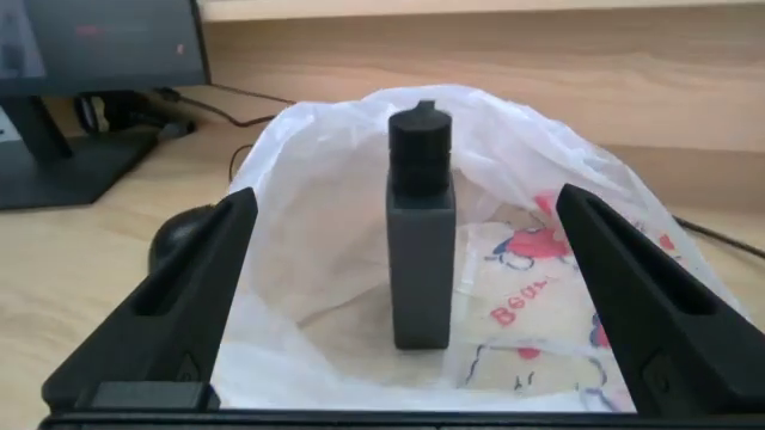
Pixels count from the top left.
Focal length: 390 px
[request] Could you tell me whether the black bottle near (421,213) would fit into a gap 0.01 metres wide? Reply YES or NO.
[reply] NO
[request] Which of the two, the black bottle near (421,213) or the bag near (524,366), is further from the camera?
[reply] Farther: the bag
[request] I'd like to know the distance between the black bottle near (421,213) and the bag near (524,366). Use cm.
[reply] Roughly 11.5 centimetres in a straight line.
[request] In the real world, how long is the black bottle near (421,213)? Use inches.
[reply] It comes to about 5.6 inches.
